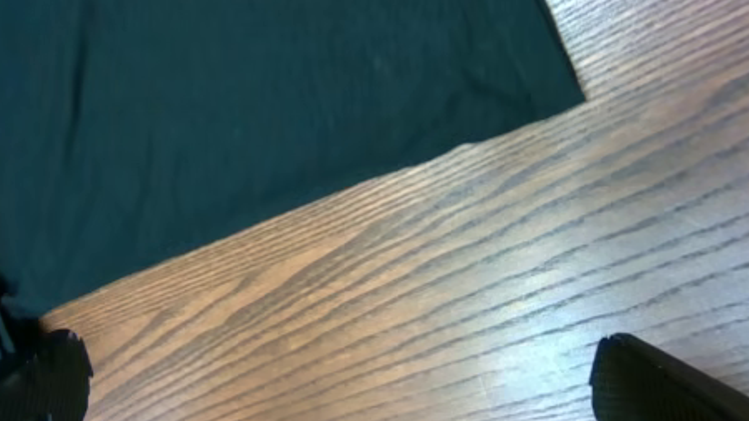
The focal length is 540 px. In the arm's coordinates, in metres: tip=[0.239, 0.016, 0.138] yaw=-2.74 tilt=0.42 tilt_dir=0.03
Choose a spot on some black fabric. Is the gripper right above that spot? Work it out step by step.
Black fabric: pixel (138, 50)
Going straight down, the gripper lands at: (477, 157)
Gap right in the image: about -0.178 m
Gap up in the image: about 0.038 m
Image right, in the arm's axes = (cos(yaw), sin(yaw)) = (cos(-2.74), sin(-2.74)) = (-0.920, -0.391)
Image up, in the arm's axes = (-sin(yaw), cos(yaw)) = (0.391, -0.920)
Move = gap right * image right + gap up * image up = -0.178 * (-0.920, -0.391) + 0.038 * (0.391, -0.920) = (0.179, 0.035) m
Target = tip + move = (0.239, 0.016) + (0.179, 0.035) = (0.418, 0.051) m
Distance to move = sqrt(0.179^2 + 0.035^2) = 0.182 m
Lined up (within 0.02 m)? 0.182 >= 0.02, so no
